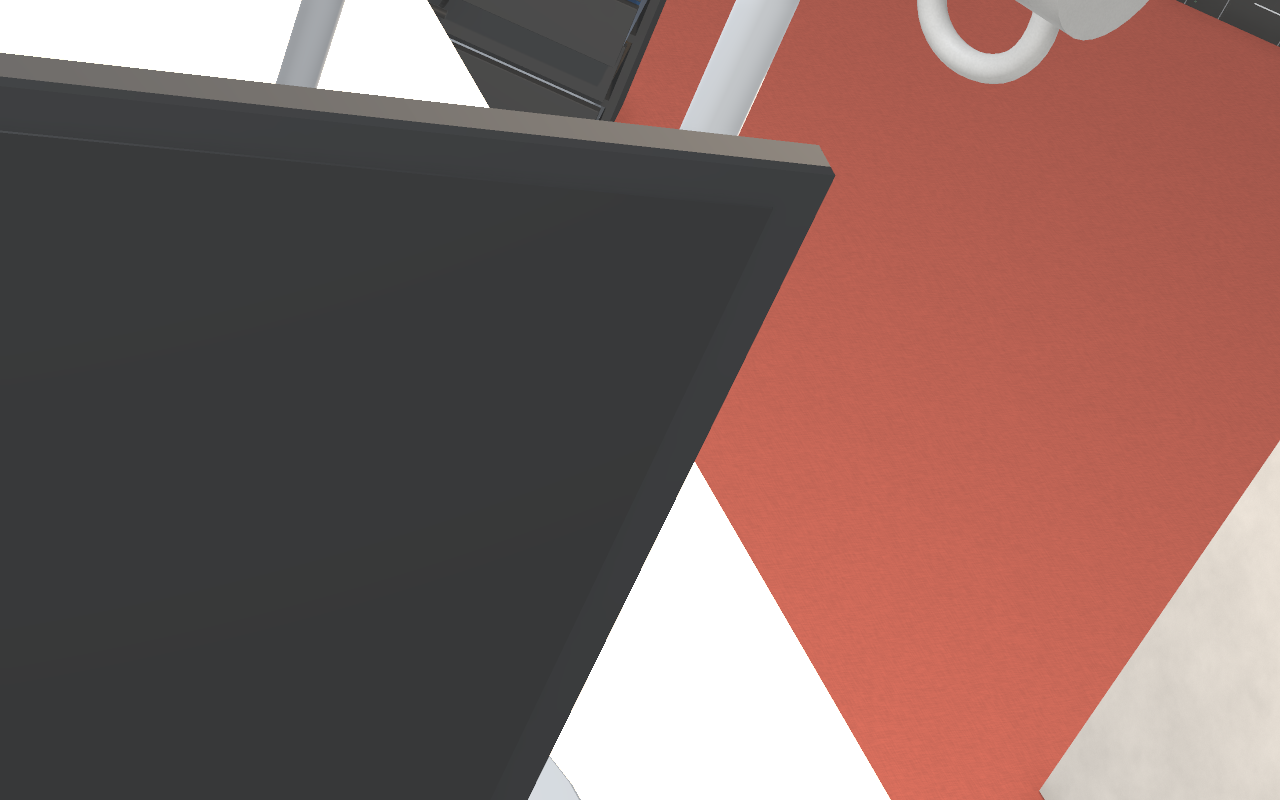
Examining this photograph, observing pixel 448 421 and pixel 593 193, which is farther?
pixel 448 421

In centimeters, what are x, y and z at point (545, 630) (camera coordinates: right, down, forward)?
(-1.9, 4.5, 48.6)

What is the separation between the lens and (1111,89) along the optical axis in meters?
3.55

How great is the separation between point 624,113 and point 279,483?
2.64 m

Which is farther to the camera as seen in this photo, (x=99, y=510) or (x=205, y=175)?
(x=99, y=510)

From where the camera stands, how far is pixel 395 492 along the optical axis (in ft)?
1.46

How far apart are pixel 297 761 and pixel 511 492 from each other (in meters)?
0.08

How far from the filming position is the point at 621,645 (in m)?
1.00

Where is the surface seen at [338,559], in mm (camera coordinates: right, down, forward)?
(-55, 29, 454)

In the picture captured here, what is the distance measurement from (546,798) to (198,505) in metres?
0.49

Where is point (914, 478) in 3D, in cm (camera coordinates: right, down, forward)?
(29.9, 8.5, 269.9)

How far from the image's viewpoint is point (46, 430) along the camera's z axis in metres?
0.41

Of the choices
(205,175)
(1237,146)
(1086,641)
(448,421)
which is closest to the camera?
(205,175)

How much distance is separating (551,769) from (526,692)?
0.42m

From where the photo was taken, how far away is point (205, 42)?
121.1 centimetres

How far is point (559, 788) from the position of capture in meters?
0.91

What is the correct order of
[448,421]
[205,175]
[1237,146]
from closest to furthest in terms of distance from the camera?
[205,175] → [448,421] → [1237,146]

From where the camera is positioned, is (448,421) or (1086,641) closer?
(448,421)

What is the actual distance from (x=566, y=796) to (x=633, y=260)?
1.680ft

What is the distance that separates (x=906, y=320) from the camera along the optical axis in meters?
2.92

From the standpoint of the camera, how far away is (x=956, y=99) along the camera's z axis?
3369 mm

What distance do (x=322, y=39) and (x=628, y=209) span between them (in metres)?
0.14

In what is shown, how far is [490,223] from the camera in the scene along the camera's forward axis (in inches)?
16.05
